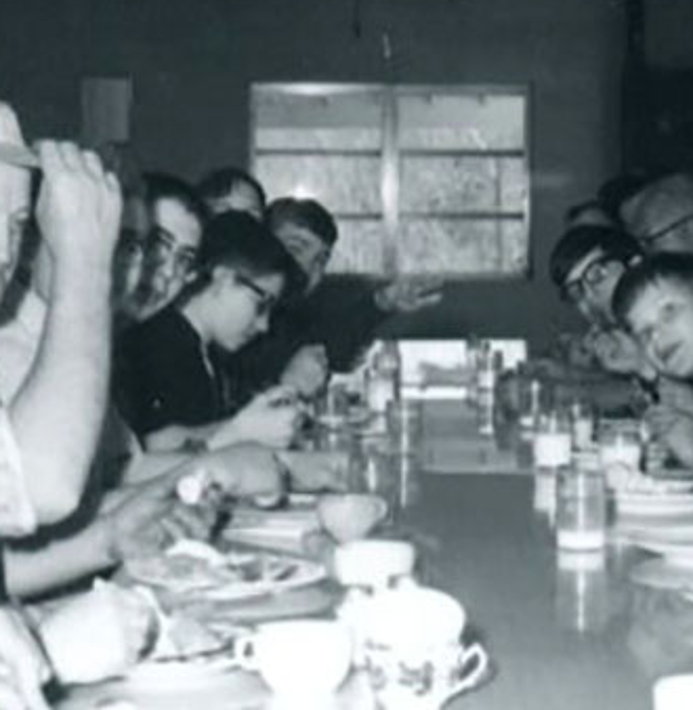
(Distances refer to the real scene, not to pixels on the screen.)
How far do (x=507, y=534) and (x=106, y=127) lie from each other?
31.2 feet

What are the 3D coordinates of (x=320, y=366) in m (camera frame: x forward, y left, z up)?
(7.43, 0.09, -0.04)

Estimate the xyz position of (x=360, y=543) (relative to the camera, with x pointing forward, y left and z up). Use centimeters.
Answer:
(306, -2, -26)

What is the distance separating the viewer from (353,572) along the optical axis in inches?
118

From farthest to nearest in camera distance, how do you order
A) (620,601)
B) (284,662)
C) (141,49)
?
1. (141,49)
2. (620,601)
3. (284,662)

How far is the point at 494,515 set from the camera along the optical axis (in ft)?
13.5

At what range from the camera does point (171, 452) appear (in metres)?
5.38

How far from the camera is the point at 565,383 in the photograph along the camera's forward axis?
8346mm

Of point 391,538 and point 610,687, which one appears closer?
point 610,687

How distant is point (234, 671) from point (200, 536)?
111 cm

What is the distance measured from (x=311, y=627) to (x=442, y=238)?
1129 centimetres

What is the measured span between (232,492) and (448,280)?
29.8ft

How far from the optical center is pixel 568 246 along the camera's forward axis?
8.24m

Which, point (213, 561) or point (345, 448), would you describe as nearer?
point (213, 561)

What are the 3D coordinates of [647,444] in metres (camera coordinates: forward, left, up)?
(5.58, -0.77, -0.23)

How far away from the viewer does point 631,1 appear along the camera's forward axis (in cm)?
1311

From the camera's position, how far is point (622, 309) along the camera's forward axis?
610 centimetres

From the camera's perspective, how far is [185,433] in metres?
6.00

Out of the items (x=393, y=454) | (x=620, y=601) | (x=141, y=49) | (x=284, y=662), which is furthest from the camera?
(x=141, y=49)

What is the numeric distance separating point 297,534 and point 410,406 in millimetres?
2800

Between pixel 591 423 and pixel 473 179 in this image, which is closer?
pixel 591 423

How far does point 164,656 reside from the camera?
96.4 inches

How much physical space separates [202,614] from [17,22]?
1073cm
